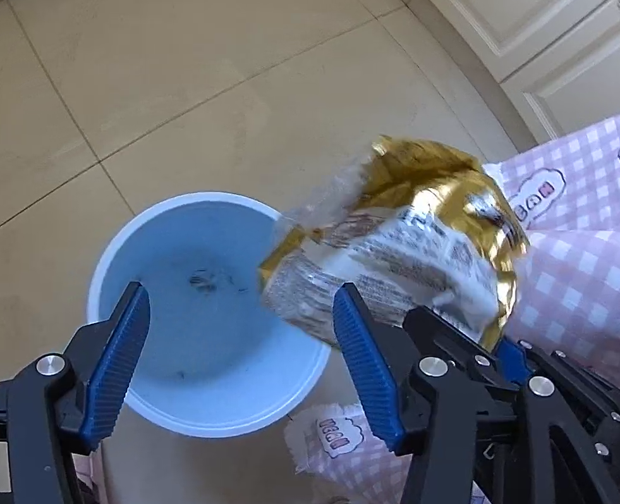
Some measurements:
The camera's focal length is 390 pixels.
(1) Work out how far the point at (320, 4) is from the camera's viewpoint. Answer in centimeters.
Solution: 81.4 centimeters
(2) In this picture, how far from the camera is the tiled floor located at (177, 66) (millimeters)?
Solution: 639 millimeters
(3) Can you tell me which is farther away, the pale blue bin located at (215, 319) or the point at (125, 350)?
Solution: The pale blue bin located at (215, 319)
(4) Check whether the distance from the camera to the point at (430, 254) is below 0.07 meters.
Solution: No
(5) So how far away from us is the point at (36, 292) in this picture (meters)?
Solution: 0.488 meters
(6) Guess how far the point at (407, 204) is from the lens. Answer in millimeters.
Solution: 164 millimeters
